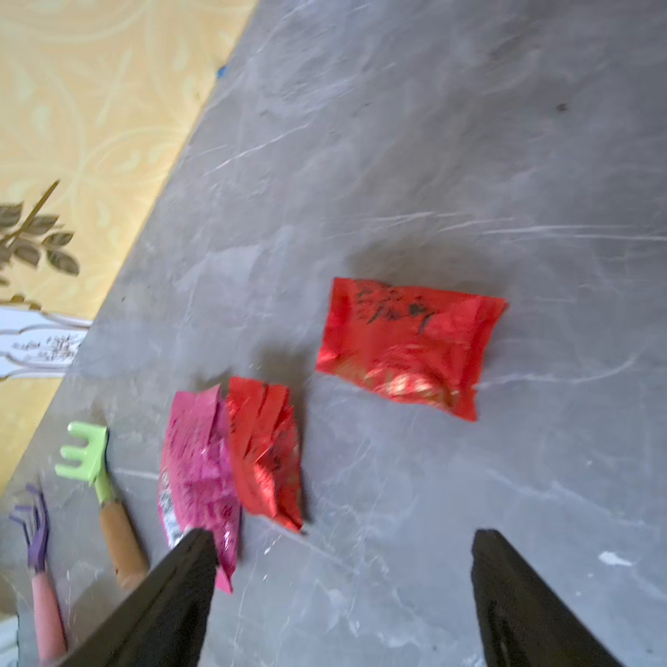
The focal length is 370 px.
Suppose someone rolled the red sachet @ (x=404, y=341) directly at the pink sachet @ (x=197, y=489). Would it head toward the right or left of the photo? Left
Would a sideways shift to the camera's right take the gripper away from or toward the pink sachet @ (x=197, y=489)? Away from
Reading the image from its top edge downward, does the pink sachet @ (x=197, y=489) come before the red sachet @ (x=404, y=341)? No
